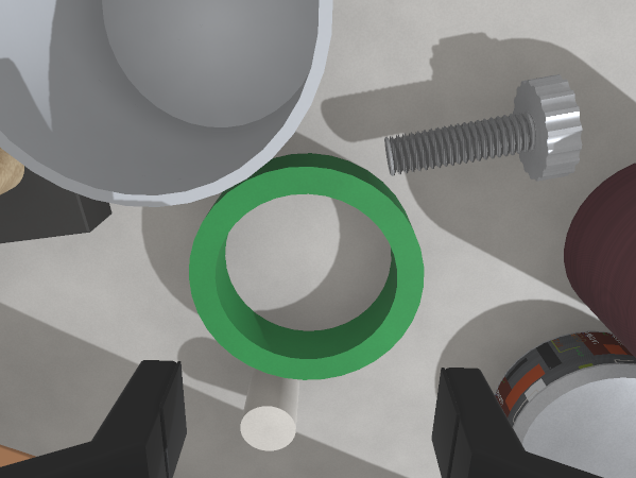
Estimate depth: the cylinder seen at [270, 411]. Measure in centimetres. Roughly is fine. 24
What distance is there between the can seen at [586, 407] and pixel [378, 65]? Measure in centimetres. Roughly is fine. 17
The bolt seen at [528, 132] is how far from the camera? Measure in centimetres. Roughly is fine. 20
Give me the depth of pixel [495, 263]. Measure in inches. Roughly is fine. 10
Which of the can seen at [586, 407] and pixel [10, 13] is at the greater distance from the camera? can seen at [586, 407]
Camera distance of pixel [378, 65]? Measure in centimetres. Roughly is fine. 22
